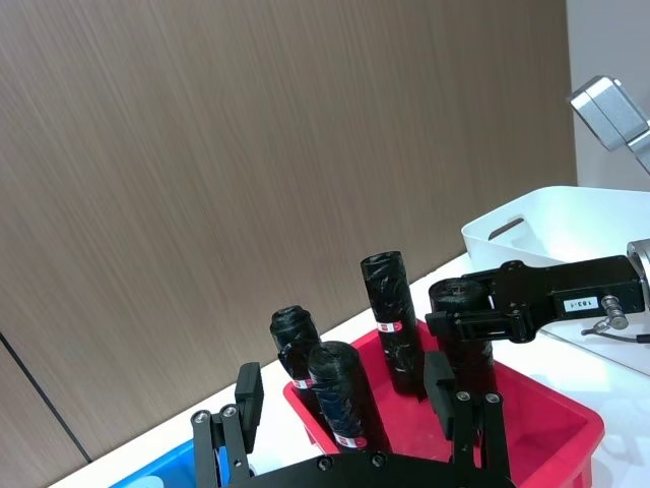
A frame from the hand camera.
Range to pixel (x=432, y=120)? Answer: 25.5 inches
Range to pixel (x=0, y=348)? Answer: 17.3 inches
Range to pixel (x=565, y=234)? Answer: 24.0 inches
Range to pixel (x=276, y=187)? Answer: 21.8 inches
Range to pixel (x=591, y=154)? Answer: 31.6 inches
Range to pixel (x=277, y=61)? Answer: 20.6 inches
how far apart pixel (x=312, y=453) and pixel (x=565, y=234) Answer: 19.1 inches
